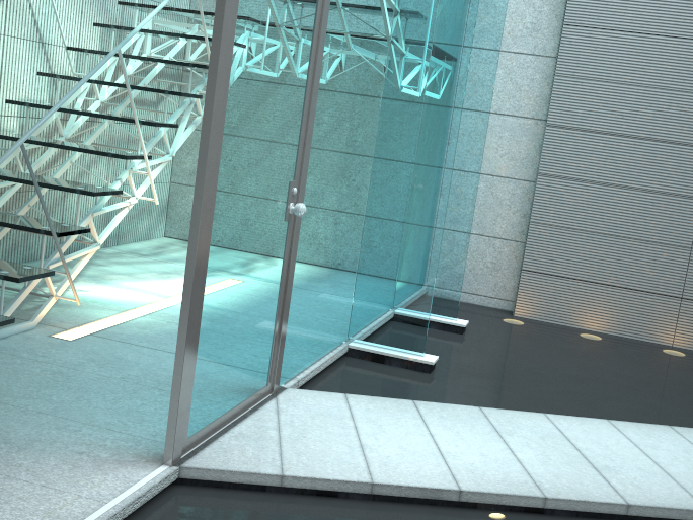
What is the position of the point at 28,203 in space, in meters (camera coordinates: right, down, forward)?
(-1.45, -0.26, 4.14)

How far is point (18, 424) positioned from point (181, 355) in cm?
62

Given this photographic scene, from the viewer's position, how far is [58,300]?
14.2 feet

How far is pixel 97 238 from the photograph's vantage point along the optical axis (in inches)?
163

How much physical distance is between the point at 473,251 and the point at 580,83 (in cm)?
129

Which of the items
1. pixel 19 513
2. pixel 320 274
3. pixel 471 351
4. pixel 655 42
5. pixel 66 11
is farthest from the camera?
pixel 655 42

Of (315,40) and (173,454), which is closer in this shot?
(173,454)

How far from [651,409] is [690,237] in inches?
67.6

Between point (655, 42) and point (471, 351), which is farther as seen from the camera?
point (655, 42)

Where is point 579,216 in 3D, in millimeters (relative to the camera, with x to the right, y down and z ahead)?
(1461, -274, 5599)

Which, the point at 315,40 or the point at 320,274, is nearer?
the point at 315,40

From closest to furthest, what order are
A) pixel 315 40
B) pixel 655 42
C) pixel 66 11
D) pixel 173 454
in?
pixel 173 454 → pixel 315 40 → pixel 66 11 → pixel 655 42

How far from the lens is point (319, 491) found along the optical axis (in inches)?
105

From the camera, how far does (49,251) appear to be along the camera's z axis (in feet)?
17.3

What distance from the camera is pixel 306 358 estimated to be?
3.72m

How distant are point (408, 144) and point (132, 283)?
1.79 metres

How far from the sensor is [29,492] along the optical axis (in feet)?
7.64

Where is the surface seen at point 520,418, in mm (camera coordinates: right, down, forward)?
(677, 616, 3487)

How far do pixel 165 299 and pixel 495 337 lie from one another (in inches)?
73.3

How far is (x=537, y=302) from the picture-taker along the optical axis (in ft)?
18.8

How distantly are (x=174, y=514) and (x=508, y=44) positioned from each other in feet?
13.8

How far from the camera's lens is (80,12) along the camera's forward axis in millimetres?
5143

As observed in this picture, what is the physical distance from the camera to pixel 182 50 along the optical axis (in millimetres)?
6391
